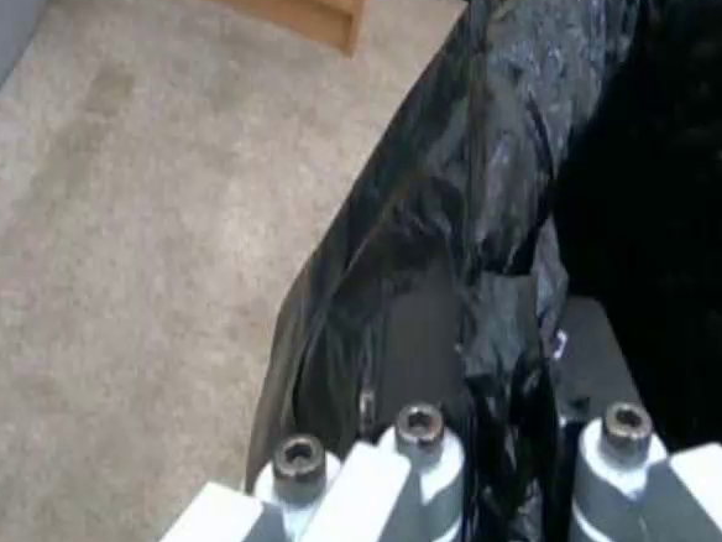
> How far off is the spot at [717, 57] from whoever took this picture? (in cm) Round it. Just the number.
17
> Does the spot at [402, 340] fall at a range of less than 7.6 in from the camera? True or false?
true
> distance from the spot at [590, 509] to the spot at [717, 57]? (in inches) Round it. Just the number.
5
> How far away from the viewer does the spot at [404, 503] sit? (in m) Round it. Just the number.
0.07
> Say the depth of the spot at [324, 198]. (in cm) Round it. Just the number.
78
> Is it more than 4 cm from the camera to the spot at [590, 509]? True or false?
true
